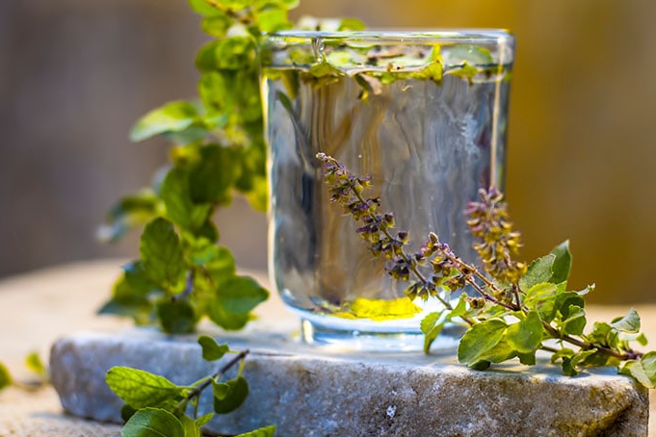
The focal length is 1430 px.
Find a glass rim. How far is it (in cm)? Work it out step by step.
Location: (401, 35)
Edge pixels: (266, 35), (514, 37)
Size in pixels = √((514 - 266)² + (37 - 35)²) = 248 px
Real size ≈ 7.4 cm
Depth = focal length × real size / size in pixels = 1430 × 7.4 / 248 = 42.7 cm
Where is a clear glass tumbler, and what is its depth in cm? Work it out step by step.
Location: (390, 142)
Edge pixels: (321, 342), (419, 33)
Size in pixels = √((419 - 321)² + (342 - 33)²) = 324 px
Real size ≈ 9.9 cm
Depth = focal length × real size / size in pixels = 1430 × 9.9 / 324 = 43.7 cm
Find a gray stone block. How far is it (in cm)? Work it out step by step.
Location: (382, 401)
Edge pixels: (50, 363), (642, 430)
Size in pixels = √((642 - 50)² + (430 - 363)²) = 596 px
Real size ≈ 17.2 cm
Depth = focal length × real size / size in pixels = 1430 × 17.2 / 596 = 41.3 cm
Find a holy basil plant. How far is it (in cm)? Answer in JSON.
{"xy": [205, 156], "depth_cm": 49.0}
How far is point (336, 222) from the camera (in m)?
0.438
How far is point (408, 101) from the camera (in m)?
0.434
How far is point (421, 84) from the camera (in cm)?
43.4
